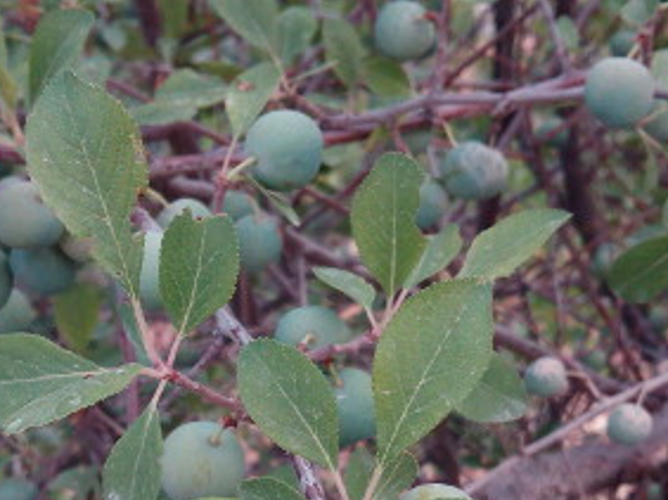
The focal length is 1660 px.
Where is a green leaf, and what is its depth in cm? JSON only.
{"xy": [88, 169], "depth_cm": 21.0}
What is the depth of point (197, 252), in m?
0.207
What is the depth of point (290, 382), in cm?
19.4
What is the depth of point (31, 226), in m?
0.272
